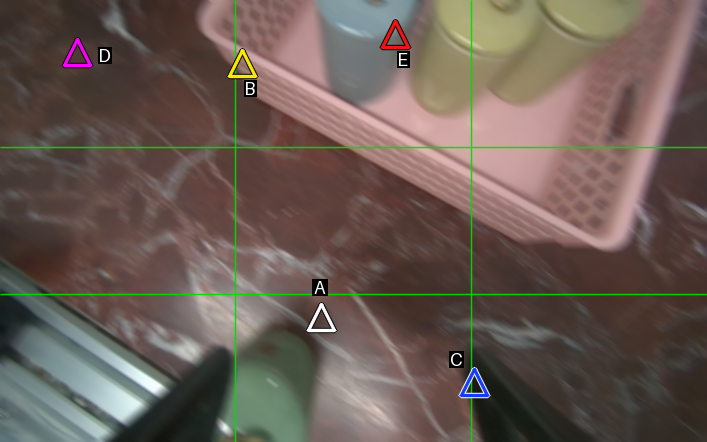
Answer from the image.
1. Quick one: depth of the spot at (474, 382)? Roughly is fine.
around 9 centimeters
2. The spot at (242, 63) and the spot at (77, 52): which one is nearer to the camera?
the spot at (242, 63)
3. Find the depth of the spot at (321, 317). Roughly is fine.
around 23 centimeters
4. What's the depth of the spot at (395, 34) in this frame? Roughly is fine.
around 19 centimeters
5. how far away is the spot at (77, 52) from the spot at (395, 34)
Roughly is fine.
around 35 centimeters
